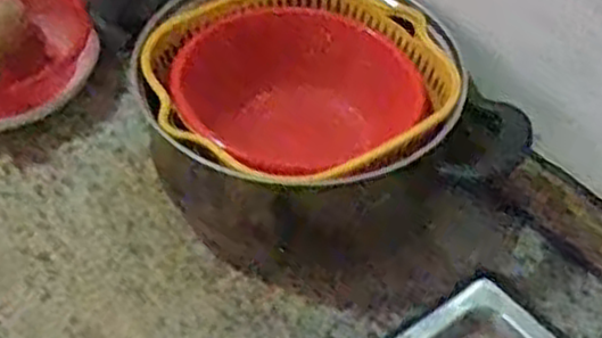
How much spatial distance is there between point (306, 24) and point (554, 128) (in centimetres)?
20.3

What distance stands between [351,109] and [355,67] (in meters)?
0.03

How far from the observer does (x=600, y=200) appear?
62.1 centimetres

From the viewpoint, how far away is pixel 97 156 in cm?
74.0

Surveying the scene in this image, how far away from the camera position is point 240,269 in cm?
64.8

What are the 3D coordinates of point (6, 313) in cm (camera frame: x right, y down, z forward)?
(-21.1, 10.4, 63.0)

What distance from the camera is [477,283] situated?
0.62 meters

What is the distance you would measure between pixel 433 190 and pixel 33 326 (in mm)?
304

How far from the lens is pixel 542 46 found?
0.60 metres

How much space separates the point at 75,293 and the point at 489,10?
1.209ft

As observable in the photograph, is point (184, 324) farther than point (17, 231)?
No

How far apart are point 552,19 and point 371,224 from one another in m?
0.19

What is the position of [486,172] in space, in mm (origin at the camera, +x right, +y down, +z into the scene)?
(140, 2, 646)

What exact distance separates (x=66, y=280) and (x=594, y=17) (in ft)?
1.37

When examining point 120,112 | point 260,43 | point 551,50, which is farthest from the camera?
point 120,112

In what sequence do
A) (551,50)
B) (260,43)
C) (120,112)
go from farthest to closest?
(120,112)
(260,43)
(551,50)

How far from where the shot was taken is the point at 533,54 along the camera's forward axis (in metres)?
0.61

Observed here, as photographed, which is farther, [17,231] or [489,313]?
[17,231]

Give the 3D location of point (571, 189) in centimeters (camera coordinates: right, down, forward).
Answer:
(20.0, 1.5, 63.0)

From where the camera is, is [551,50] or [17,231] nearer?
[551,50]

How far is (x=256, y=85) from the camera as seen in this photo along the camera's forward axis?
2.167ft

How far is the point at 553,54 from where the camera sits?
1.965 ft

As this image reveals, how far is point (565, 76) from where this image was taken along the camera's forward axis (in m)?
0.60
